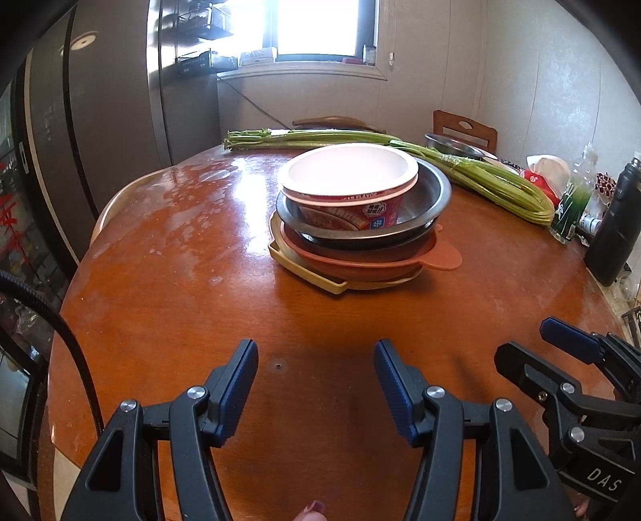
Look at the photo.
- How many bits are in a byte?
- Eight bits.
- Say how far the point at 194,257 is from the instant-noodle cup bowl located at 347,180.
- around 16.7 cm
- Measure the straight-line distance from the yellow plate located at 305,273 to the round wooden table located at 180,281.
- around 12.0 cm
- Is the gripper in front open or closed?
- The gripper is open, with its jaws spread apart.
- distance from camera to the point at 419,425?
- around 6.2 cm
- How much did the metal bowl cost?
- Can't tell from the photo.
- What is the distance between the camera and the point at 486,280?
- around 22.2 cm
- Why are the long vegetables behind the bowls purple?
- They aren't purple; the long vegetables are green.
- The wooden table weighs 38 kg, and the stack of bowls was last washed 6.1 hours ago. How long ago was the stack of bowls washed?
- The stack of bowls was washed 6.1 hours ago.
